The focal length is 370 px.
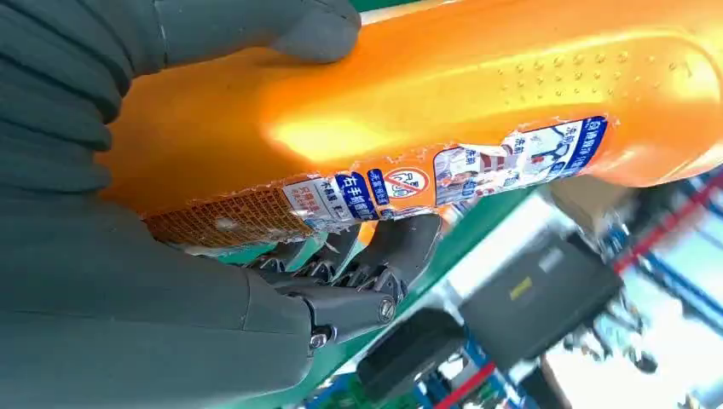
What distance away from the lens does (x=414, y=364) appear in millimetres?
859

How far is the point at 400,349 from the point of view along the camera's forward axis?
0.864 metres

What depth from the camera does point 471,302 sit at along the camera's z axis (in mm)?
1042

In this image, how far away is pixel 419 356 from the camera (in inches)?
33.63

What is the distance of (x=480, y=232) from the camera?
0.738 metres
